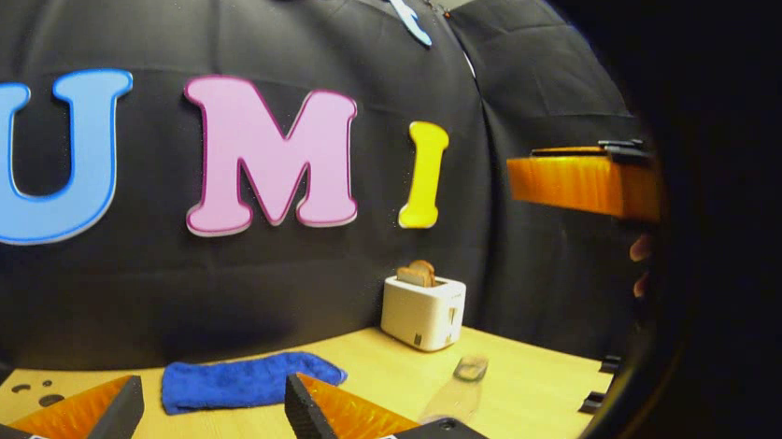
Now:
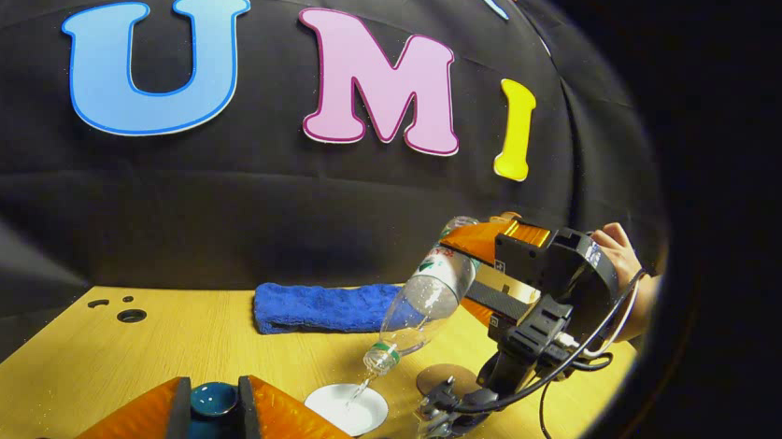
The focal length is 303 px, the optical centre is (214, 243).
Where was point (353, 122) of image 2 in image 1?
[239, 209]
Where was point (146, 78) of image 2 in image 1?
[28, 179]
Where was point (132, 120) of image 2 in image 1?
[17, 226]
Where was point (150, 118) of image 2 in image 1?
[34, 224]
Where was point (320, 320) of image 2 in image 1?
[222, 400]
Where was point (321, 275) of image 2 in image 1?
[223, 350]
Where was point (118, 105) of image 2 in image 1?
[3, 209]
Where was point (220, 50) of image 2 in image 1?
[99, 144]
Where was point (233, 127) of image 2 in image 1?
[117, 228]
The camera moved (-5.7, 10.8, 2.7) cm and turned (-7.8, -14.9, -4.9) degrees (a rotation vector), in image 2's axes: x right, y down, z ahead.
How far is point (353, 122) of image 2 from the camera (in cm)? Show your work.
Match in image 1: (239, 209)
Lens distortion: too large to triangulate
Estimated depth ≈ 44.0 cm
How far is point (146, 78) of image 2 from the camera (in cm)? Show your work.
Match in image 1: (28, 179)
Lens distortion: too large to triangulate
Estimated depth ≈ 40.9 cm
